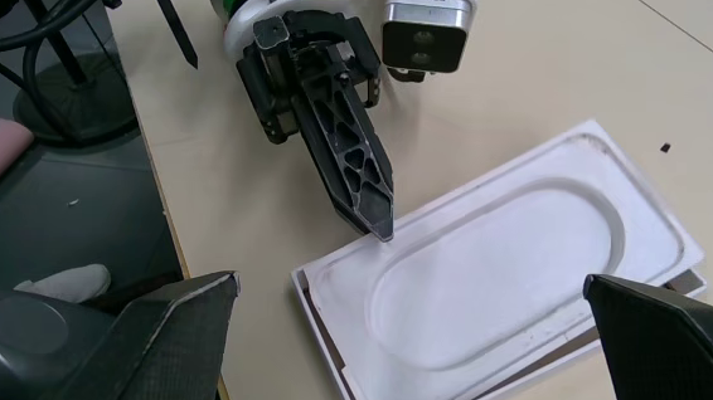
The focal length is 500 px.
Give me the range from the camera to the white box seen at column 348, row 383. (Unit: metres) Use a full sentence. The range from the camera to the white box seen at column 348, row 383 is 0.23 metres.
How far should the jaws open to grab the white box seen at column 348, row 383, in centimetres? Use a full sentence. A gripper closing on the white box seen at column 348, row 383 needs an opening of about 10 centimetres.
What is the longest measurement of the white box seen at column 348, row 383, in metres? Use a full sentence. Measured end to end, the white box seen at column 348, row 383 is approximately 0.17 metres.
